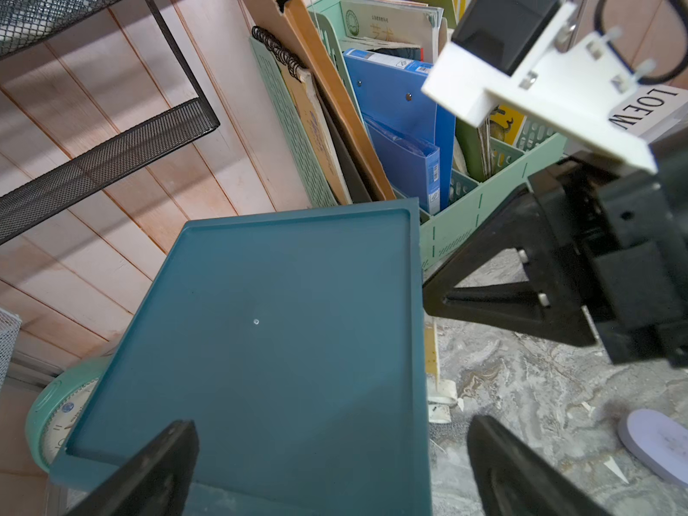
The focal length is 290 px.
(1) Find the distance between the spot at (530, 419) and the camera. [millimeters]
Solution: The camera sees the spot at (530, 419) at a depth of 303 mm.
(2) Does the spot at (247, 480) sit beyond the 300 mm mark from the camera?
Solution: No.
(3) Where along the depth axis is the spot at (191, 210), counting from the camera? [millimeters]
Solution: Judging by eye, the spot at (191, 210) is 475 mm from the camera.
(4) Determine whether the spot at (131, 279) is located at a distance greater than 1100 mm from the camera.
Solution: No.
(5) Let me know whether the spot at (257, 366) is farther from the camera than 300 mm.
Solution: No.
